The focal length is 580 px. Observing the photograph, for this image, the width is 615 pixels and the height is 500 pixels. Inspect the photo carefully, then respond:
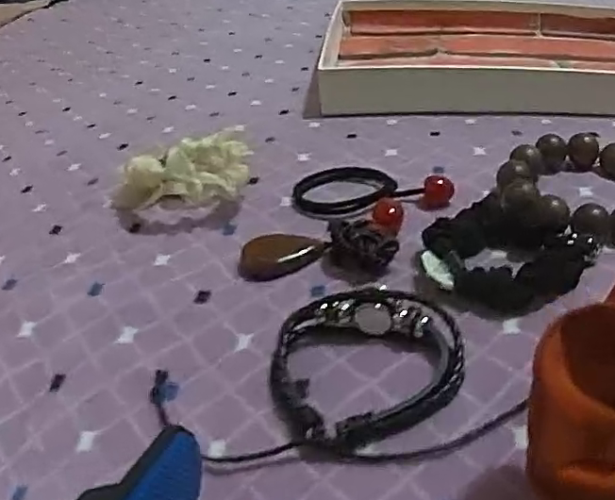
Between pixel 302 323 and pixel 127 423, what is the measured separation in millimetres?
78

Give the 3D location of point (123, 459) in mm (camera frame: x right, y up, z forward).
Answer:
(-69, -73, 192)

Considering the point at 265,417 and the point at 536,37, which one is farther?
the point at 536,37

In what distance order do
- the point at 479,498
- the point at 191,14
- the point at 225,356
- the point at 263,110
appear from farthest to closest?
the point at 191,14 → the point at 263,110 → the point at 225,356 → the point at 479,498

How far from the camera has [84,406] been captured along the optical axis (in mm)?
211

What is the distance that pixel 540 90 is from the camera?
0.363m

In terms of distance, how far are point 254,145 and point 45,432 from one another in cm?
22.6

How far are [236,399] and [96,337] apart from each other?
7.4cm

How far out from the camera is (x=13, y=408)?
213 millimetres

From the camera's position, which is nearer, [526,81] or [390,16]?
[526,81]

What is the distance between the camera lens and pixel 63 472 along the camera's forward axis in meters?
0.191

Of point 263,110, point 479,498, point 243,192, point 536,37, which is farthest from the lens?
point 536,37

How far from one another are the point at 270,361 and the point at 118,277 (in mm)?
95

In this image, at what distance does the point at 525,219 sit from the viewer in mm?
243

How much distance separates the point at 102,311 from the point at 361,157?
0.175 meters

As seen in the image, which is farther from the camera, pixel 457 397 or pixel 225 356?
pixel 225 356

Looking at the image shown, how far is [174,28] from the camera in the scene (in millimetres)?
696

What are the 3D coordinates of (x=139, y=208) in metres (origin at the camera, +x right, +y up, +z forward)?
(-0.095, 0.023, 0.315)

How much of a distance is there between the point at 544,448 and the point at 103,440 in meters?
0.155

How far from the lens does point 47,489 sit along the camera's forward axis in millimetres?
186

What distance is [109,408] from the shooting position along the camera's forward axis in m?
0.210

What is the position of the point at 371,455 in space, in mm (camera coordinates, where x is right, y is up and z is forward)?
(19, -66, 177)

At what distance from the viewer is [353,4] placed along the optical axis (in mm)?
568
